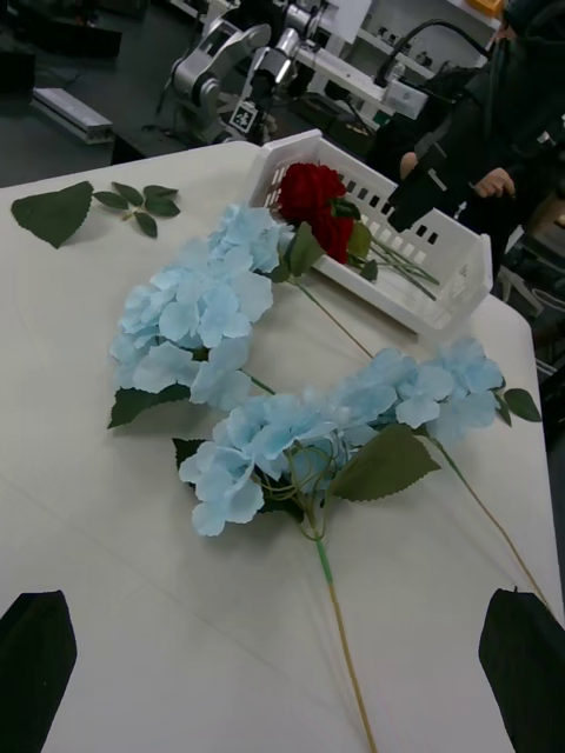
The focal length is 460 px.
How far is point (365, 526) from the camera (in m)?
0.397
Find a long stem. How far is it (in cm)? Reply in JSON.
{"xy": [476, 498], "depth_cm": 48.3}
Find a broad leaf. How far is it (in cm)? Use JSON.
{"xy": [55, 218], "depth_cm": 49.5}
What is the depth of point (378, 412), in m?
0.424
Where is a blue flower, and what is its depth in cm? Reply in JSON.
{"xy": [420, 401], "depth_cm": 41.2}
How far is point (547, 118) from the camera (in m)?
0.399
